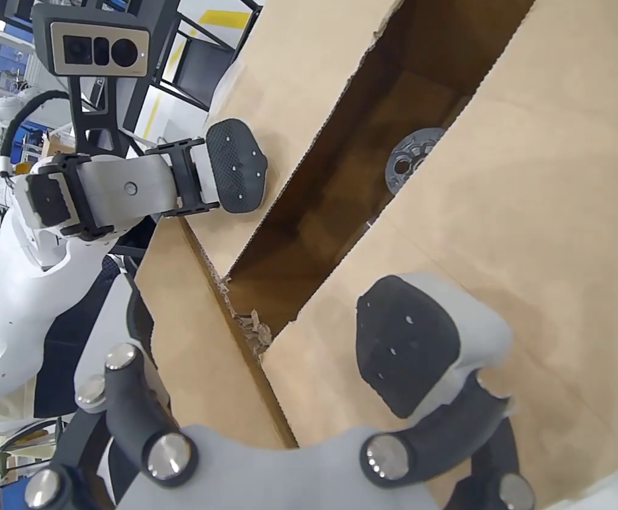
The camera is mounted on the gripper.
> Less than 10 cm between the lens and the grey spoked disc @ (408,160)? True or false?
false
> Judging by depth only, is pixel (11,291) nearer to the viewer than pixel (180,203)? True or false?
false
> Depth to pixel (612,144), please. Use a full sentence.
Pixel (612,144) lies at roughly 8.4 cm from the camera.
> what depth is pixel (164,186) at
Use a full sentence.
As far as I can tell, pixel (164,186) is 19.4 cm from the camera.
> depth check: pixel (498,362) vs pixel (340,248), which is farther
Use a full sentence.
Between pixel (498,362) and pixel (340,248), the greater distance from the camera belongs to pixel (340,248).
> For this image, determine the depth of pixel (127,388). Use a full sentence.
Along the camera's viewing axis, pixel (127,388) is 6.9 cm out.
> If you measured straight from the grey spoked disc @ (408,160) to pixel (127,388) with a ruler, what would you get? Use a full sentence.
A string stretched from the grey spoked disc @ (408,160) to pixel (127,388) would measure 23.1 cm.
